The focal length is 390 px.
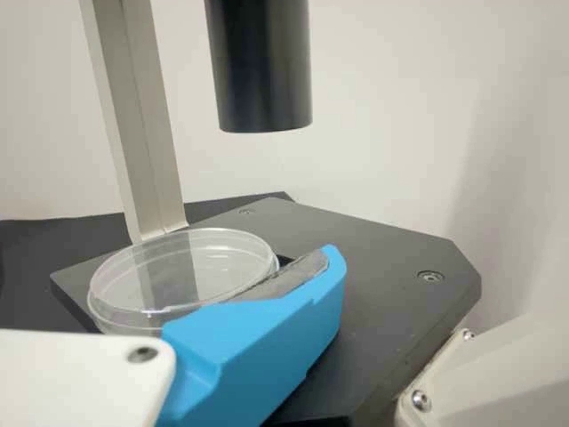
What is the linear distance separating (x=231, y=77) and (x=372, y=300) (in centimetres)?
10.8

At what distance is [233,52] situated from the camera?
0.156 meters

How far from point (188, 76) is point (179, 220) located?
0.533 metres

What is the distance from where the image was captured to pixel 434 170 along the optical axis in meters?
0.667

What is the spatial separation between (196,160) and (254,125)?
67.6 centimetres

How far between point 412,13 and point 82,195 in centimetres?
76.4

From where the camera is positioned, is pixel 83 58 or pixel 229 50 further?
pixel 83 58

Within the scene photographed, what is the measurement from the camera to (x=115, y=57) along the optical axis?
24.4 centimetres

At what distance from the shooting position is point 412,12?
23.09 inches

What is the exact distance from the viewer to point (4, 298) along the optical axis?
1.850 ft

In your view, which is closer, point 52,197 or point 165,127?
point 165,127

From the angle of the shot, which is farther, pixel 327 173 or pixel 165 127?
pixel 327 173

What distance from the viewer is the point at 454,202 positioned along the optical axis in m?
0.672

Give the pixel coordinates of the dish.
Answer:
[182,267]

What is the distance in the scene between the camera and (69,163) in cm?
85.6

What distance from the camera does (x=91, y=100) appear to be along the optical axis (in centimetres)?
81.6

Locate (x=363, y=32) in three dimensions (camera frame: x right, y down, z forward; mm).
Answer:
(124, -286, 620)

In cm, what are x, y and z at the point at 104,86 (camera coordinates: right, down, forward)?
(-11.6, -8.1, 25.1)
